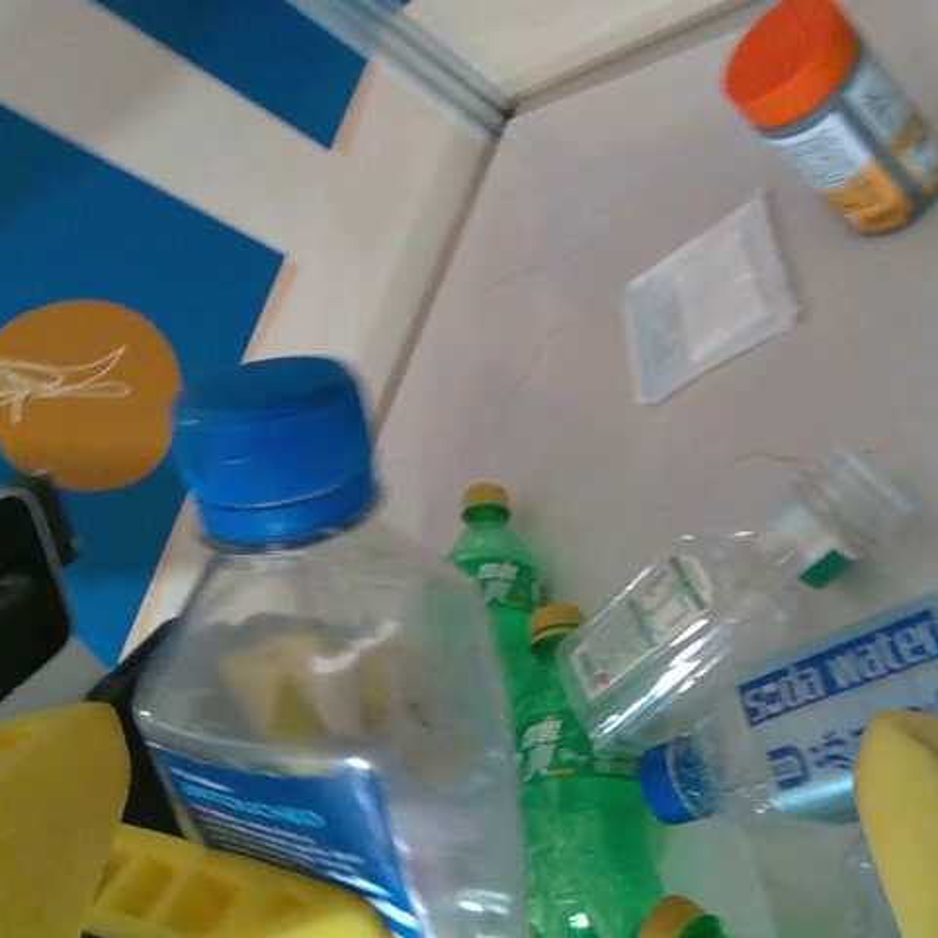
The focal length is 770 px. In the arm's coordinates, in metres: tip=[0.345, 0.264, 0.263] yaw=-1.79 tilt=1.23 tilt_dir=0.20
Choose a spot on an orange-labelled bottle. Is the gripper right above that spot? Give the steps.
Orange-labelled bottle: pixel (808, 83)
Going straight down, the gripper lands: right of the image
Error right in the image ≈ 0.025 m (as if seen from straight overhead; perspective puts the point's pixel left of the landing spot)
Error up in the image ≈ 0.271 m
Image right, in the arm's axes = (cos(yaw), sin(yaw)) = (cos(-1.79), sin(-1.79)) = (-0.217, -0.976)
Image up, in the arm's axes = (-sin(yaw), cos(yaw)) = (0.976, -0.217)
Move = error right · image right + error up · image up = 0.025 · (-0.217, -0.976) + 0.271 · (0.976, -0.217) = (0.259, -0.083) m
Target = tip + move = (0.345, 0.264) + (0.259, -0.083) = (0.604, 0.181) m
Length of the move = √(0.259² + (-0.083)²) = 0.272 m
Lined up (within 0.02 m)? 0.272 ≥ 0.02, so no
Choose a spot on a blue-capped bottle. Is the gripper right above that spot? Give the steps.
Blue-capped bottle: pixel (321, 702)
Going straight down, the gripper lands: right of the image
Error right in the image ≈ -0.030 m
Error up in the image ≈ 0.010 m
Image right, in the arm's axes = (cos(yaw), sin(yaw)) = (cos(-1.79), sin(-1.79)) = (-0.217, -0.976)
Image up, in the arm's axes = (-sin(yaw), cos(yaw)) = (0.976, -0.217)
Move = error right · image right + error up · image up = -0.030 · (-0.217, -0.976) + 0.010 · (0.976, -0.217) = (0.016, 0.027) m
Target = tip + move = (0.345, 0.264) + (0.016, 0.027) = (0.361, 0.291) m
Length of the move = √(0.016² + 0.027²) = 0.031 m
Lined up (within 0.02 m)? 0.031 ≥ 0.02, so no
